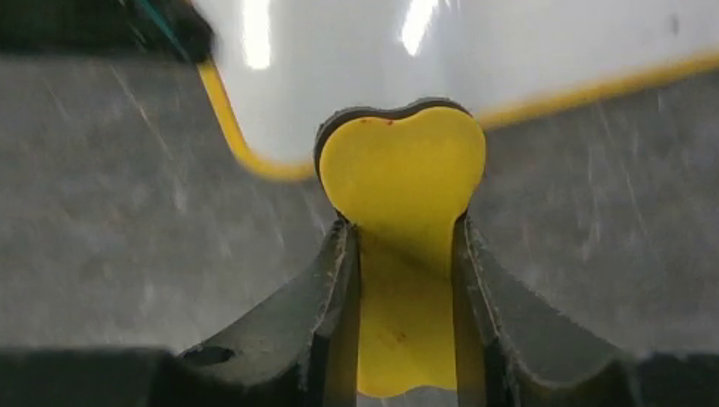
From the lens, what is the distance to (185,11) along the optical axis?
0.671 ft

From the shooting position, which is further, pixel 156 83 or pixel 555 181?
pixel 156 83

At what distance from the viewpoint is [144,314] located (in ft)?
0.858

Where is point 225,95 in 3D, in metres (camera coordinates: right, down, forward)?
(-0.046, -0.038, 0.224)

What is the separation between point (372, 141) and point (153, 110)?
0.173 m

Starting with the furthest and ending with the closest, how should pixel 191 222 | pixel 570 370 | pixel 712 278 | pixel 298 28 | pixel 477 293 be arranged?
pixel 191 222 → pixel 712 278 → pixel 298 28 → pixel 477 293 → pixel 570 370

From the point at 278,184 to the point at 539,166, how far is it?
10.6 cm

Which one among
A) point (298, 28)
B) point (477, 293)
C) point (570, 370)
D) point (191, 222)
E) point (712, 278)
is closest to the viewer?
point (570, 370)

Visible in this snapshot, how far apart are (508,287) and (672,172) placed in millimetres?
178

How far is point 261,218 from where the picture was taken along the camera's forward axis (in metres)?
0.263

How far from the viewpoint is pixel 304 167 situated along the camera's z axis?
0.782 ft

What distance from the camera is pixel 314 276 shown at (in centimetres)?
11.0

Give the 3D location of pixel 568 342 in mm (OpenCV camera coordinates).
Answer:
(27, 18, 80)

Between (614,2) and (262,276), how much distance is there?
168mm

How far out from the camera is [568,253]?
245 millimetres

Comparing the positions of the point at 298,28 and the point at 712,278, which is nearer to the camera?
the point at 298,28

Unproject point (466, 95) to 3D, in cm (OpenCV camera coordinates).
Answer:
(3.9, -4.0, 23.0)

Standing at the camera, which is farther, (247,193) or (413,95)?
(247,193)

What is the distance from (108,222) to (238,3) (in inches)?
4.50

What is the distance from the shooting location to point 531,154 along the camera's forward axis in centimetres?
25.5

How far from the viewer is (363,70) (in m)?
0.224

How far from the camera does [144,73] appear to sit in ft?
0.929

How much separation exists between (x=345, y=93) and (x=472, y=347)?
136 millimetres
